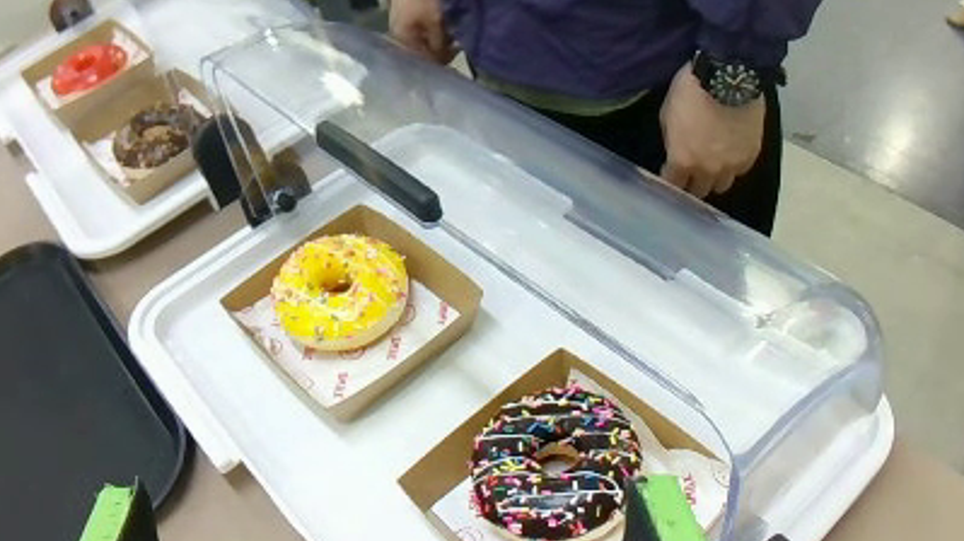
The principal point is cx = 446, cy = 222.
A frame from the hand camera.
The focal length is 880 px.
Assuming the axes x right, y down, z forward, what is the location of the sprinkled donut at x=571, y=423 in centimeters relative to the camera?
(6.9, 11.0, 46.7)
